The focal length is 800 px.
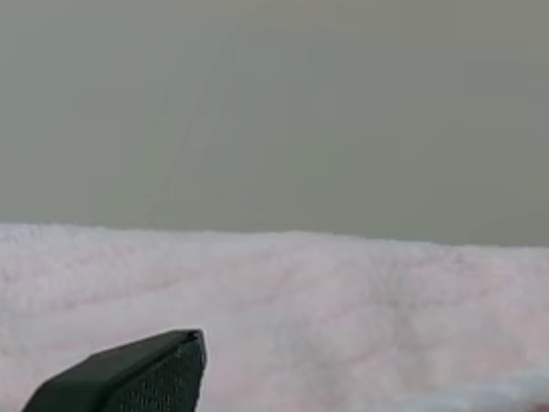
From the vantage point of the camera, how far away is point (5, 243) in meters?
0.211

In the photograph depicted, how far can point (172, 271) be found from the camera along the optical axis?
0.194 m

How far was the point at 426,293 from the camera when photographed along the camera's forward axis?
0.584ft

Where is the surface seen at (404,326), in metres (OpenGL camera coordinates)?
(0.028, -0.026, -0.170)

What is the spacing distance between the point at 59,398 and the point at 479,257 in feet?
0.428

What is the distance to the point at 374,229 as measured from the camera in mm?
202

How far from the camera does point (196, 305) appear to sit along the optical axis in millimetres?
183

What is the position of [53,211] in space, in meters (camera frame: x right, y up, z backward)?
(-0.058, -0.002, -0.223)

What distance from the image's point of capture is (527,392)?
151mm

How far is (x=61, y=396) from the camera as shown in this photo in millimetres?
76

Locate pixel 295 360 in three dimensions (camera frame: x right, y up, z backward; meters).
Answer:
(0.004, -0.032, -0.164)

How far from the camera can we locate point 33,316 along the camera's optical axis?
18.9 centimetres

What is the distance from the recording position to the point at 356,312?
175mm
